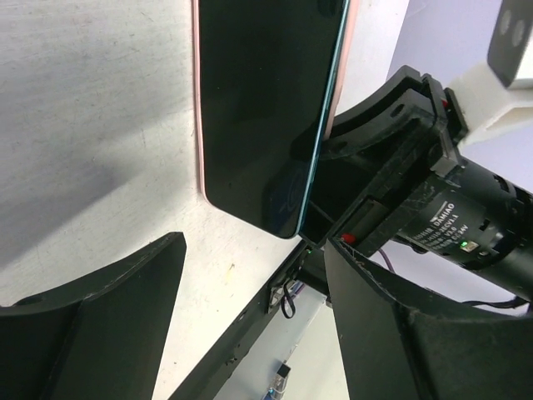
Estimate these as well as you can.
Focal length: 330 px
measured fingertip distance to the phone seen at [271, 57]	3 inches
